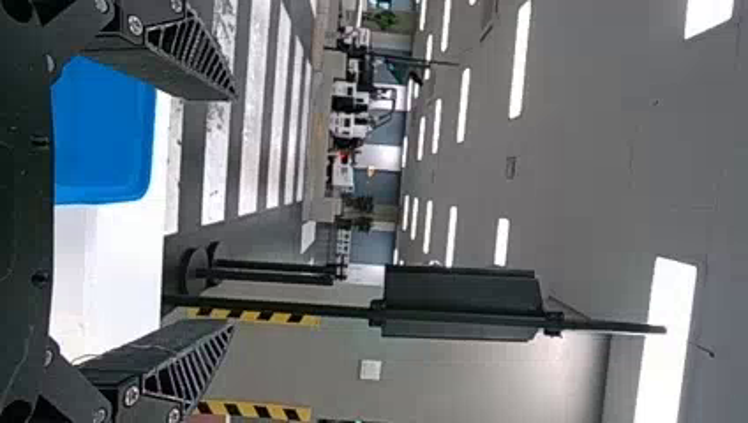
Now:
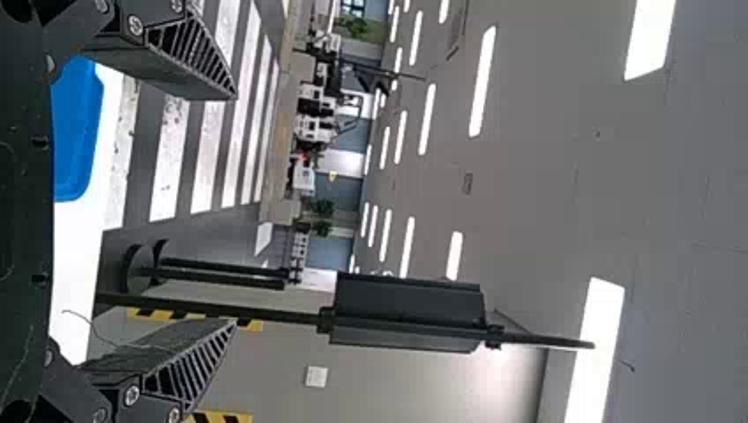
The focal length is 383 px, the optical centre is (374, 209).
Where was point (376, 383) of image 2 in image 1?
[430, 375]
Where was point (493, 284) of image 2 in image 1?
[545, 271]
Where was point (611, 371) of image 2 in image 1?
[686, 357]
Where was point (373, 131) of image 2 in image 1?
[408, 122]
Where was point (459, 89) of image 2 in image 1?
[495, 70]
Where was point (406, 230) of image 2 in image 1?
[449, 220]
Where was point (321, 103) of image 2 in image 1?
[355, 99]
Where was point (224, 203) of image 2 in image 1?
[269, 204]
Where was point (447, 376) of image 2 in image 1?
[503, 366]
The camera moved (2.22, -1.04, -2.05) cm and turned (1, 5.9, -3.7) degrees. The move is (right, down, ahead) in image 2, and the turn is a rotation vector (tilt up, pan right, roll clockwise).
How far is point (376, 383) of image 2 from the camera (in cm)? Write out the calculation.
Match in image 1: (430, 375)
Lens distortion: small
Corrected for the turn = (430, 375) rotated by (-1, -5.9, 3.7) degrees = (379, 384)
Parallax in x = 379 - 376 = 3 px, too small to triangulate
Depth by eye ≈ 232.5 cm
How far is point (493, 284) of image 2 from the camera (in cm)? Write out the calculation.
Match in image 1: (545, 271)
Lens distortion: small
Corrected for the turn = (545, 271) rotated by (-1, -5.9, 3.7) degrees = (496, 285)
Parallax in x = 496 - 493 = 3 px, too small to triangulate
Depth by eye ≈ 341.9 cm
